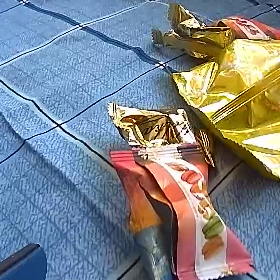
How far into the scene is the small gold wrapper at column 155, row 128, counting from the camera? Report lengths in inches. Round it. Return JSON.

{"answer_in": 9}

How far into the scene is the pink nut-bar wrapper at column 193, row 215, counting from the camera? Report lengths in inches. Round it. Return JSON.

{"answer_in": 7}

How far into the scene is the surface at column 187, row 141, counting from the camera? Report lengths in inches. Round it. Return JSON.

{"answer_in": 9}

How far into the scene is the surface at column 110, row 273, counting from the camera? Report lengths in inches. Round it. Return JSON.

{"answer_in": 7}

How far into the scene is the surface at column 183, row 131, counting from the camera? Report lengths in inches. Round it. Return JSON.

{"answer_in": 9}

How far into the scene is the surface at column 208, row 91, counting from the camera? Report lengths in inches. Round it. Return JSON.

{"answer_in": 10}

